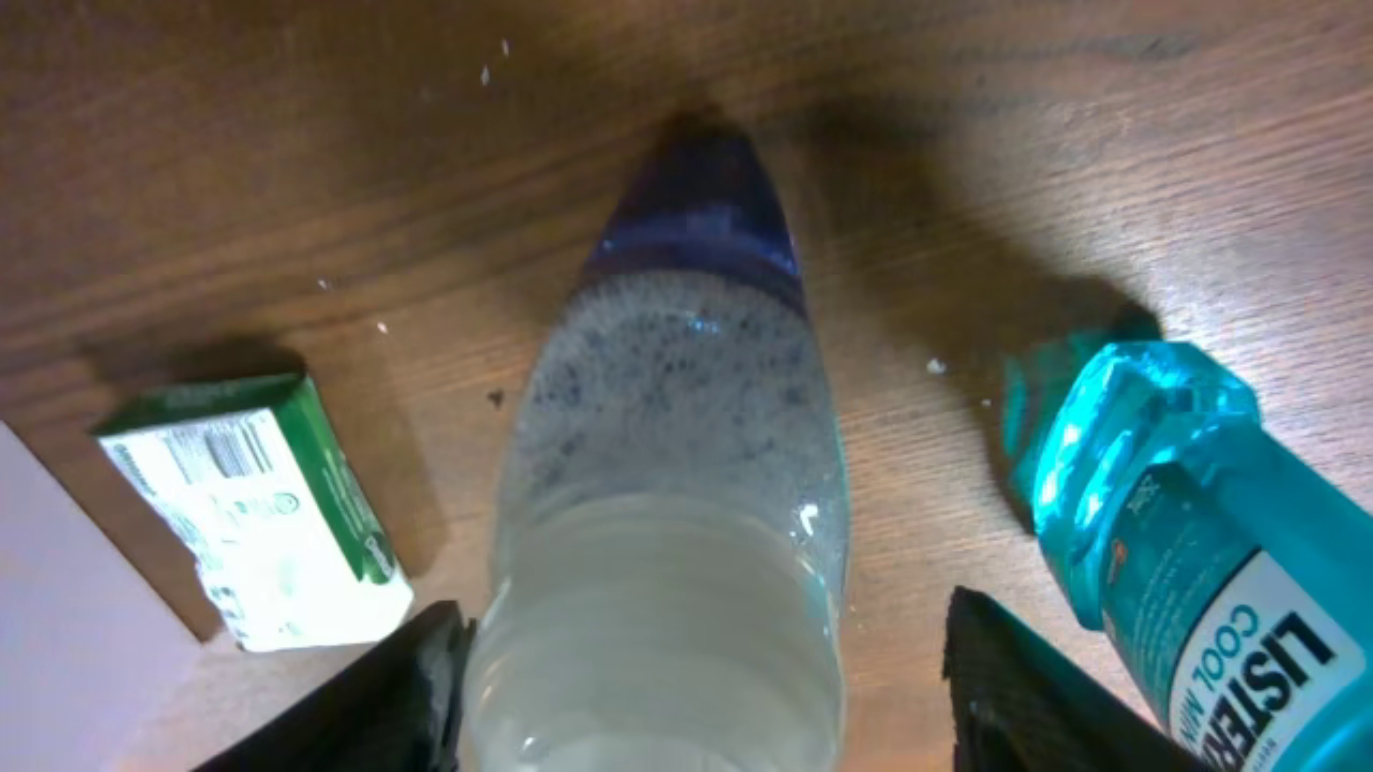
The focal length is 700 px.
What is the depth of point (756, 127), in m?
0.160
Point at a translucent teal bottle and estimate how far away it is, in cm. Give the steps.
Location: (1208, 545)
Opposite edges: (1126, 662), (1322, 479)
Span in the image = sqrt((1322 - 1126)^2 + (662 - 479)^2) = 268 px
True span: about 5.4 cm
Depth = focal length * true span / span in the image = 700 * 5.4 / 268 = 14.1 cm
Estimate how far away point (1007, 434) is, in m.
0.195
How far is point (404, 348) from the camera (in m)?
0.194
